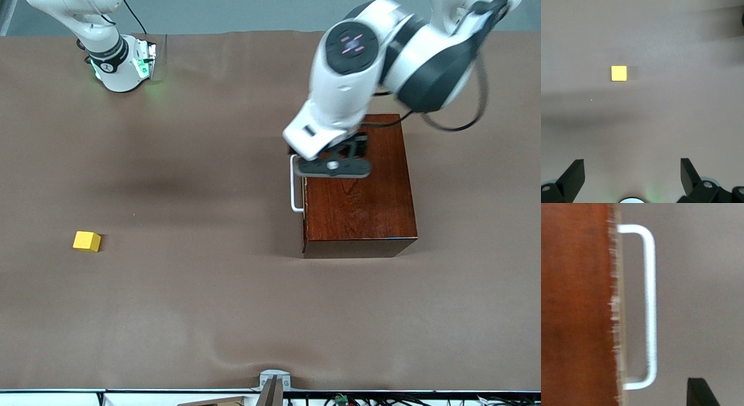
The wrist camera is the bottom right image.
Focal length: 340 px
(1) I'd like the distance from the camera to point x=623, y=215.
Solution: ~45.2cm.
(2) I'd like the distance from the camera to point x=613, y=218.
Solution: ~24.7cm.
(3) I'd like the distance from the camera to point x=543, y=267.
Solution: ~25.2cm.
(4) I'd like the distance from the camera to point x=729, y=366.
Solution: ~53.9cm.
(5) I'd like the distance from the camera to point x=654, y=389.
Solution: ~54.3cm.
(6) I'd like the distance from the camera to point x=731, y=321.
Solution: ~51.5cm.
